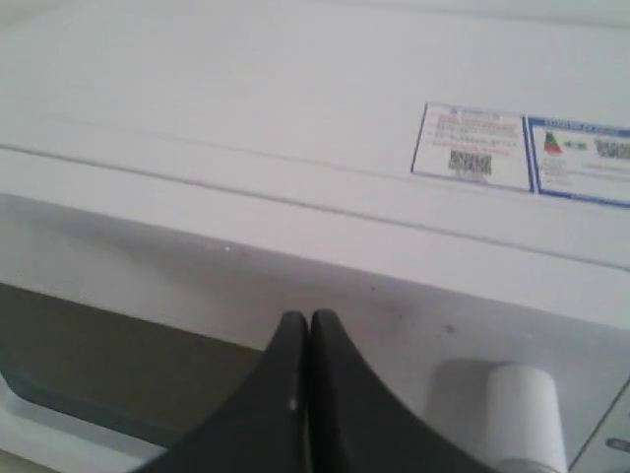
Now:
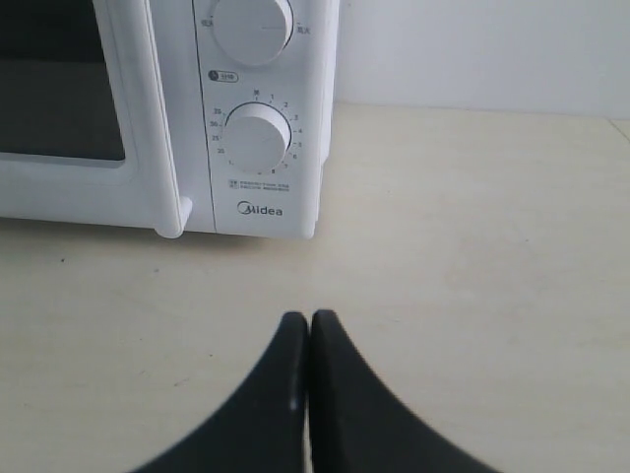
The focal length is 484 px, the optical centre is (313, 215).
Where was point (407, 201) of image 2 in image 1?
out of view
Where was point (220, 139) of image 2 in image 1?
out of view
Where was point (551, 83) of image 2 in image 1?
out of view
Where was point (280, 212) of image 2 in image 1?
out of view
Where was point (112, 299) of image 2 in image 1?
out of view
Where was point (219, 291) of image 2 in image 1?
out of view
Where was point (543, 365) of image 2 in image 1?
out of view
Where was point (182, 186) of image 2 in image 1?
out of view
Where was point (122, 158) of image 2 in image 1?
out of view
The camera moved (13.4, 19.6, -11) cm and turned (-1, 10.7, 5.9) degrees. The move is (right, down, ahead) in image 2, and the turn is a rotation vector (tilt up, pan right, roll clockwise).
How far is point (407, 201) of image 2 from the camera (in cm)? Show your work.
Match in image 1: out of view, so can't triangulate
Depth by eye ≈ 47.9 cm
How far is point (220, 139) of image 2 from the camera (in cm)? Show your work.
Match in image 1: out of view, so can't triangulate
Depth by eye ≈ 34.1 cm
